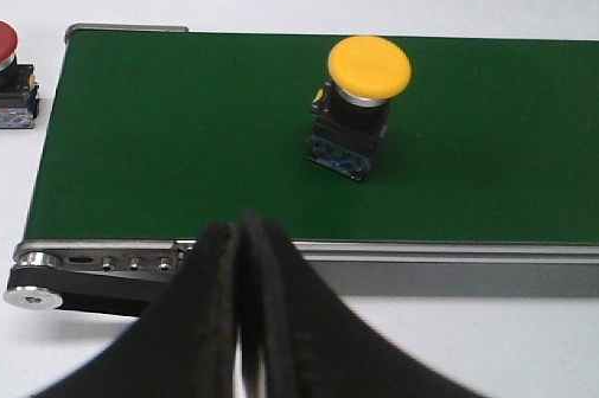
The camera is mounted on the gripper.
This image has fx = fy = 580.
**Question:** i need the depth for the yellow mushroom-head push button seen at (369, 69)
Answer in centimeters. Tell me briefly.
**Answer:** 27.3 centimeters.

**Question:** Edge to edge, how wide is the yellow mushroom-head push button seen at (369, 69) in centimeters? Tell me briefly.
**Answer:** It's about 3.5 centimeters across.

